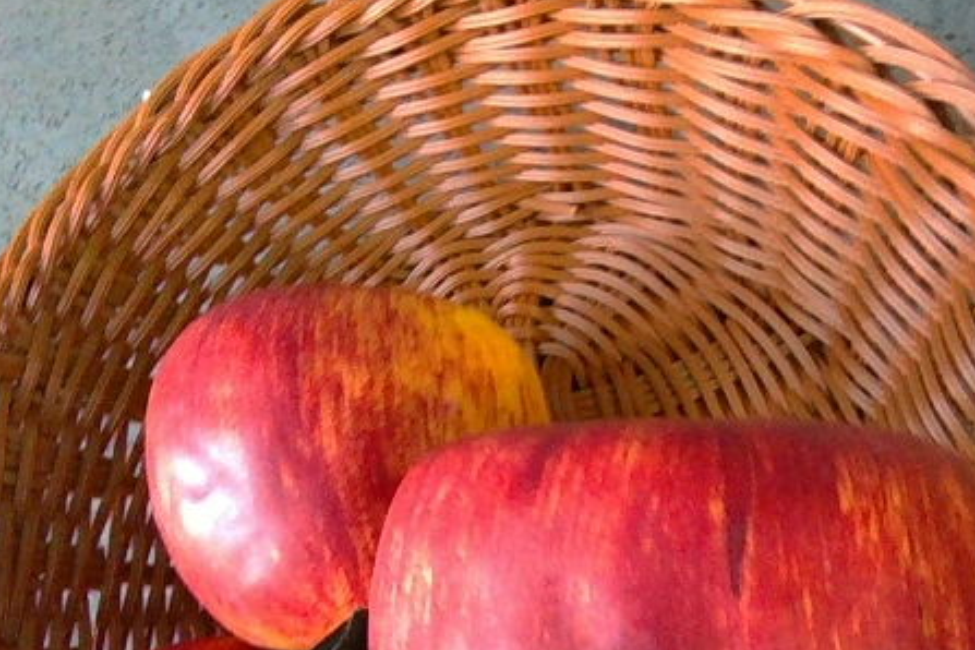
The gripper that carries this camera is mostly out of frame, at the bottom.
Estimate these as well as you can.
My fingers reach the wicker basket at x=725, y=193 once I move 2.0 cm to the right, 2.1 cm up and 12.9 cm forward.
